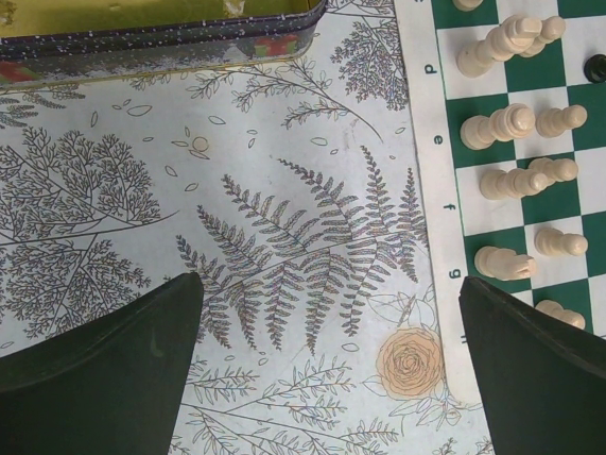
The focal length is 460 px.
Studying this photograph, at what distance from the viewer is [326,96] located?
0.23 m

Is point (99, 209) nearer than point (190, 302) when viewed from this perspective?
No

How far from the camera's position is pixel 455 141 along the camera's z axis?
0.784 ft

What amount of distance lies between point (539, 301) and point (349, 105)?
15.4cm

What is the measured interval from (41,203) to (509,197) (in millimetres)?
230

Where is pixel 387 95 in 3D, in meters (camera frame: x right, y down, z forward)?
(0.045, -0.069, 0.235)

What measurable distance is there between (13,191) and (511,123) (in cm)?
22.9

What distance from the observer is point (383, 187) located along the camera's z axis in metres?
0.24

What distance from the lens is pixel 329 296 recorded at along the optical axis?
0.782ft

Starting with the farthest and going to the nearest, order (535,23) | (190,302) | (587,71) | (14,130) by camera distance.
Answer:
(587,71), (14,130), (535,23), (190,302)

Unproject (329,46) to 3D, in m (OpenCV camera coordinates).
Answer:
(0.014, -0.092, 0.231)

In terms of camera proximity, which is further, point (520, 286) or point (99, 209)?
point (520, 286)

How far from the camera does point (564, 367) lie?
7.9 cm

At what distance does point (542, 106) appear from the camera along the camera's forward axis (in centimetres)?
24.3

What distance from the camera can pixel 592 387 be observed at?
0.07 meters

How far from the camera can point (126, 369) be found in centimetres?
9.8

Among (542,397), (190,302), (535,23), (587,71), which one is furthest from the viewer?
(587,71)

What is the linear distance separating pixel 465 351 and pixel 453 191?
0.09m

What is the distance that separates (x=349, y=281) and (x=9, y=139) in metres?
0.17

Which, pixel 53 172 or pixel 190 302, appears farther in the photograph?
pixel 53 172

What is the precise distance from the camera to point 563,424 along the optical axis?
0.260 ft

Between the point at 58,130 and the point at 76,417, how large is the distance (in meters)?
0.18

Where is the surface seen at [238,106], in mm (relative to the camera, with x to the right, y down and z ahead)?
(-31, -60, 229)
